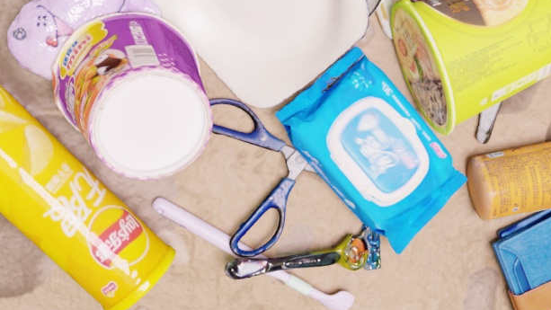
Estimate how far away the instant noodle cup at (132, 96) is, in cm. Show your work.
Edges: (134, 12), (134, 179)
Real size across the view ~ 12.2 cm
Size in the image = 179 - 12 = 167 px
Focal length ~ 820 px
Depth = focal length * real size / size in the image = 820 * 12.2 / 167 = 59.9 cm
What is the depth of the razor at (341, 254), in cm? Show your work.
Edges: (225, 265), (379, 253)
Real size across the view ~ 12.9 cm
Size in the image = sqrt((379 - 225)**2 + (265 - 253)**2) = 154 px
Depth = focal length * real size / size in the image = 820 * 12.9 / 154 = 68.7 cm
